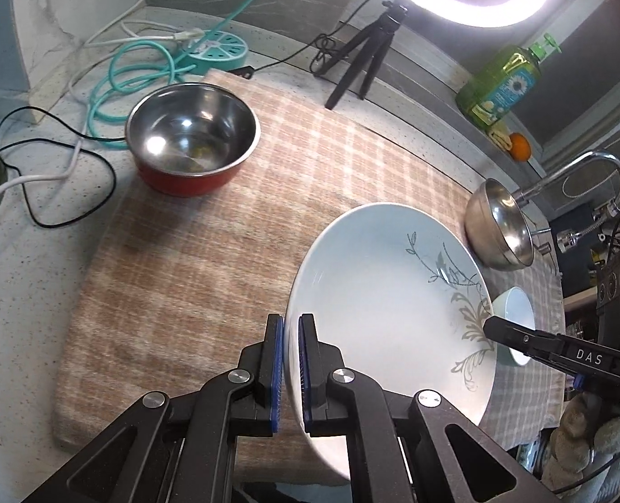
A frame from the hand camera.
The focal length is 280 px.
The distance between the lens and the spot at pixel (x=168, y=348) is 18.0cm.
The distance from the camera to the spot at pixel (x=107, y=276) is 17.4cm.
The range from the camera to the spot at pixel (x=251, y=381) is 7.6cm.
